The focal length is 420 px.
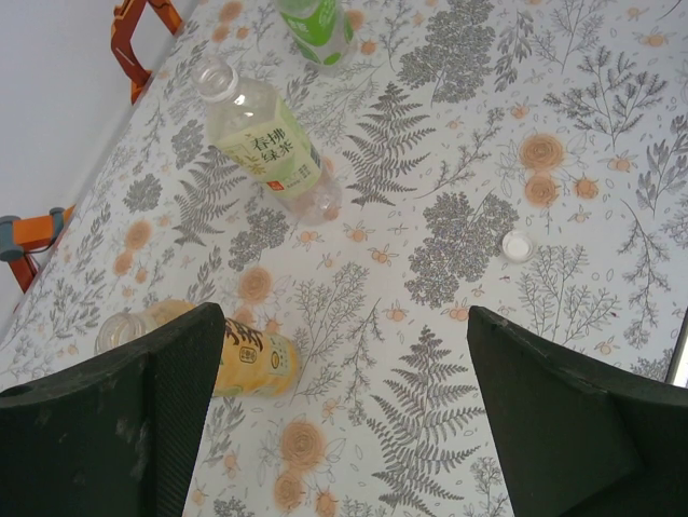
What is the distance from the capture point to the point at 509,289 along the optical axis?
38.6 centimetres

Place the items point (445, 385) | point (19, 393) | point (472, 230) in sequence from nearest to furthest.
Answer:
point (19, 393) < point (445, 385) < point (472, 230)

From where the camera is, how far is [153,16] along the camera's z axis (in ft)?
2.120

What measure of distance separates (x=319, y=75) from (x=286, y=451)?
43.9 cm

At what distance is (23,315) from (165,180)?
10.64 inches

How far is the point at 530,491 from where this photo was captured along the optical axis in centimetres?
10.5

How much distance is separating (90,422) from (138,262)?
1.655 ft

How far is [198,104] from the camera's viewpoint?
585mm

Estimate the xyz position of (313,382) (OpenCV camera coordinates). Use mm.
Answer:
(-30, 122, 415)

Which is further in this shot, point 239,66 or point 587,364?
point 239,66

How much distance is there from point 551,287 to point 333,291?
0.673 ft

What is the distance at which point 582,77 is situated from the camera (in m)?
0.426

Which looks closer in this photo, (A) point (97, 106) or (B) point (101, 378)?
(B) point (101, 378)

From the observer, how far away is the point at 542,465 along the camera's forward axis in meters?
0.098

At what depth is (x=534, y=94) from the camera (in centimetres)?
43.7

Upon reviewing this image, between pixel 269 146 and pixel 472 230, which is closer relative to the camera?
pixel 269 146

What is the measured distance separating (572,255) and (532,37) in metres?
0.250

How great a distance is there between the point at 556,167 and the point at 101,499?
1.422 ft

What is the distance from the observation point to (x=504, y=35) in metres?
0.469

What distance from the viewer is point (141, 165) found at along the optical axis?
58.3cm

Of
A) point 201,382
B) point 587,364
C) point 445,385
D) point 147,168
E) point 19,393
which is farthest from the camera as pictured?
point 147,168

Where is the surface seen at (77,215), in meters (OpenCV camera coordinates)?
(-0.380, -0.061, 0.593)

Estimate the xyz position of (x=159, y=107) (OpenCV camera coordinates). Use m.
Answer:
(-0.269, -0.220, 0.609)
